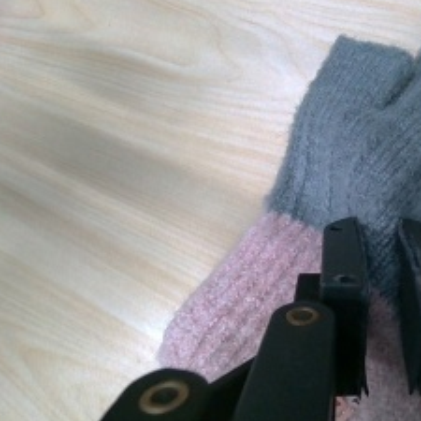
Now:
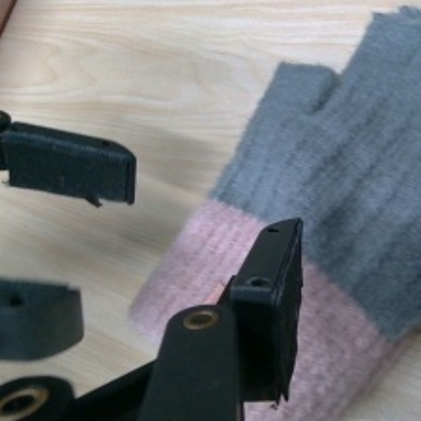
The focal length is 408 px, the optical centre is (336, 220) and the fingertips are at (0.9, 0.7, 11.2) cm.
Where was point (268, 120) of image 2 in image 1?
[325, 110]
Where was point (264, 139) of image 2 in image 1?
[323, 136]
